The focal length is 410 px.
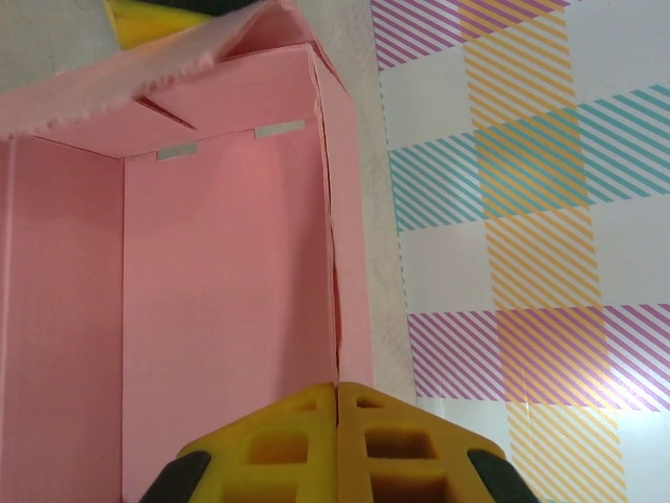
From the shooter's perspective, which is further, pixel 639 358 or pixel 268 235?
pixel 639 358

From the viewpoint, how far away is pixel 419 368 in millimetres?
424

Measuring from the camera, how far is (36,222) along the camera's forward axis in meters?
0.141

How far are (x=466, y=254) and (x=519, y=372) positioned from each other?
119mm

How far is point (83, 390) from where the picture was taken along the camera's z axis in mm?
153

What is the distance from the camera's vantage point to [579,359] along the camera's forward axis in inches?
13.91

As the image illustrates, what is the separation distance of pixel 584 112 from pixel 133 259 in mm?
366

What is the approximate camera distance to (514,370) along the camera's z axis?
0.379 meters

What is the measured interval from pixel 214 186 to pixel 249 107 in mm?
42

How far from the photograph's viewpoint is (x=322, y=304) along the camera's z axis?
152 mm

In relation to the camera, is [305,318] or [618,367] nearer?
[305,318]

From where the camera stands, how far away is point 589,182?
0.345 metres

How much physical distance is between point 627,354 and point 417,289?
184 mm

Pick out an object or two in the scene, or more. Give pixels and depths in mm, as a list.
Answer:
- flat pink floor [230,292]: 165 mm

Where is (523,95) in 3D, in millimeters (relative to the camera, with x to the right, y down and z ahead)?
(175, -142, 369)

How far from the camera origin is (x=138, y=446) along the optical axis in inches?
6.59

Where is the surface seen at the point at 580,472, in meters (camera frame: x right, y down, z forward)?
(0.218, 0.191, 0.355)

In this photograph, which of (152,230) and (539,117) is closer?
(152,230)
